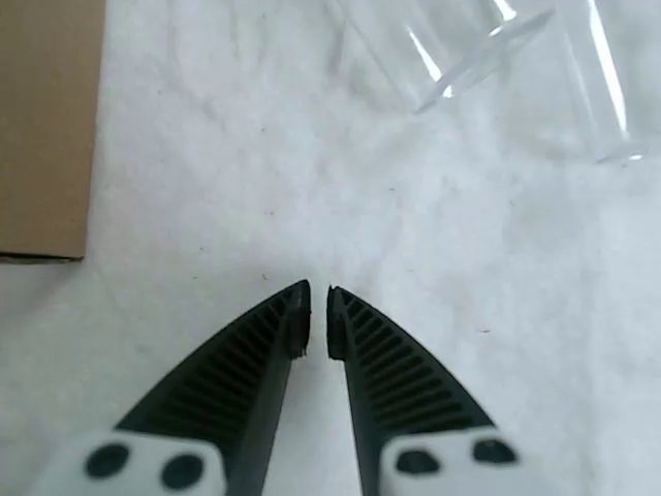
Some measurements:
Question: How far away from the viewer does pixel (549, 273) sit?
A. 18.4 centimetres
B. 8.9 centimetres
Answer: A

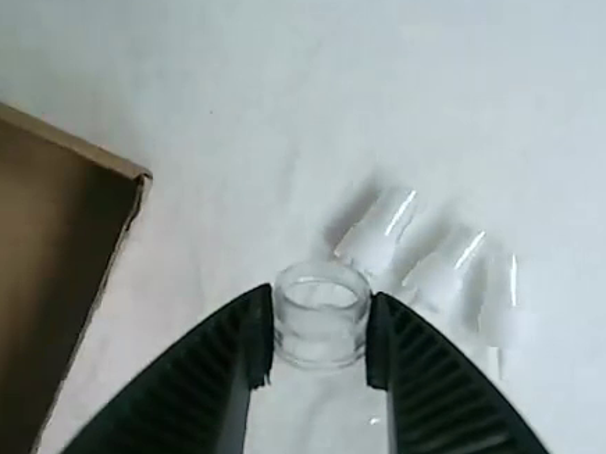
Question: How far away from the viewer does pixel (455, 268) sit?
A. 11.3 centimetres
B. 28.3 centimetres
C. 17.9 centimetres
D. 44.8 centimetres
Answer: B

